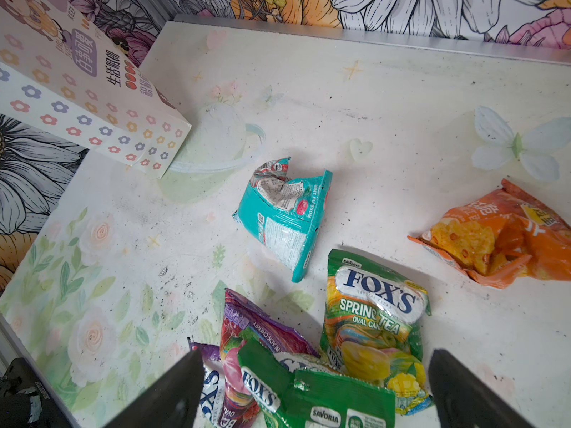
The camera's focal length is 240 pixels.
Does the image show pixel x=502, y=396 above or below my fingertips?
Below
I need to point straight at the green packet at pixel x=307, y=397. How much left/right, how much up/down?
Left: 0.5 centimetres; down: 10.3 centimetres
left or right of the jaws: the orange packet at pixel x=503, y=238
Right
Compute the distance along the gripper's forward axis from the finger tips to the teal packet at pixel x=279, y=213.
Roughly 20.2 centimetres
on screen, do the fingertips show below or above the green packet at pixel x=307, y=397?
Above
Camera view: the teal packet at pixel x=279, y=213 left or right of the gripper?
Left
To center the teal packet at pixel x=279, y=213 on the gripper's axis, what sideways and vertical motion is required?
Left: 4.2 centimetres; down: 2.8 centimetres
